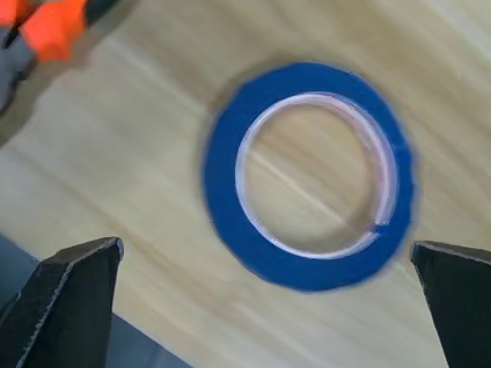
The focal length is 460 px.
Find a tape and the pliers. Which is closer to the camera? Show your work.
Tape: at (221, 185), depth ≈ 20.3 cm
Pliers: at (30, 19), depth ≈ 17.8 cm
Depths: 17.8 < 20.3
Closer to the camera: pliers
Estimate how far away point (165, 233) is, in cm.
19.8
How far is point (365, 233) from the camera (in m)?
0.22
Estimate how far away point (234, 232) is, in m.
0.20
